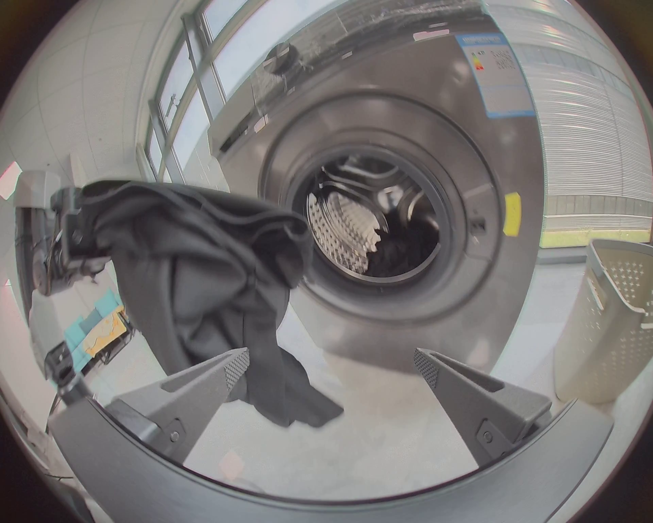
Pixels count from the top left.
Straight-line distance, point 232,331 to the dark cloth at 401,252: 39.6 centimeters.
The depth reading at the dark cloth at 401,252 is 41.9 centimeters.
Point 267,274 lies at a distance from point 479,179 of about 26.3 centimeters.
